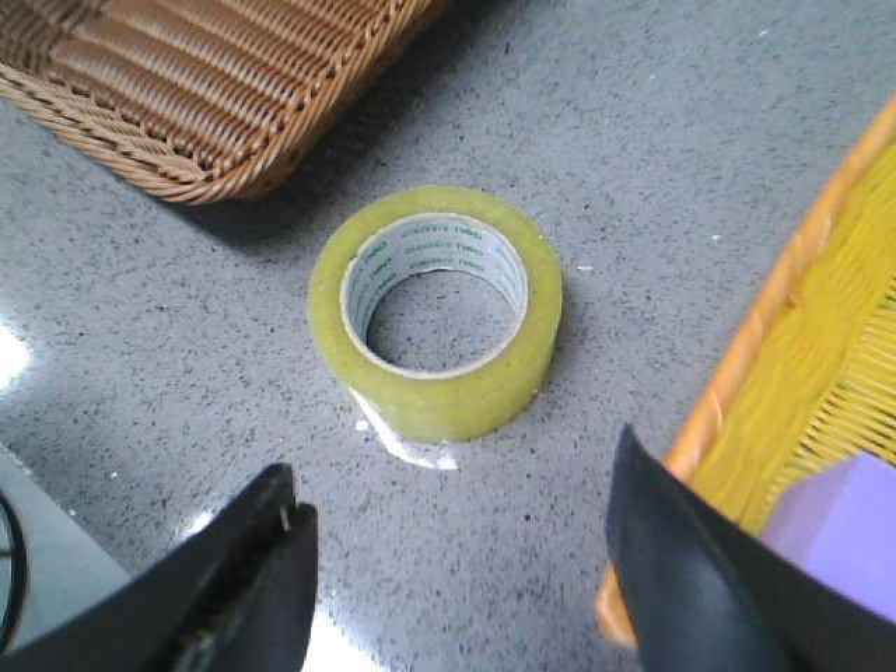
If you number the objects in this photo along a horizontal line so that the purple sponge block near x=832, y=524 gets a smaller number than the yellow-green tape roll, do you start counting from the left or right? Return JSON.
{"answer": "right"}
Would taping a card over the right half of the image leave the purple sponge block near x=832, y=524 mostly uncovered? Return JSON.
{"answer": "no"}
If a robot cleared objects in order of distance from the camera, farthest first, would the yellow-green tape roll be cleared before the purple sponge block near x=832, y=524? Return JSON.
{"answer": "yes"}
